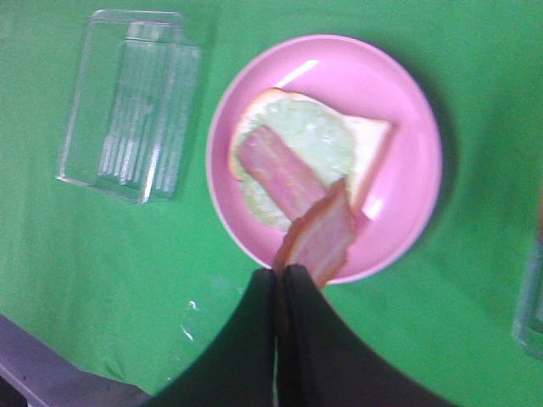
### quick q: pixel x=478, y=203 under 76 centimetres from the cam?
yes

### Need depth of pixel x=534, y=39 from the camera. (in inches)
12.5 inches

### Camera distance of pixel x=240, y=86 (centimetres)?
39.7 centimetres

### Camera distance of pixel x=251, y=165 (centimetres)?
37.8 centimetres

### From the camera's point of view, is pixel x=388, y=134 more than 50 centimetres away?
no

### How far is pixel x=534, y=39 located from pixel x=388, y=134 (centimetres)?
12.4 centimetres

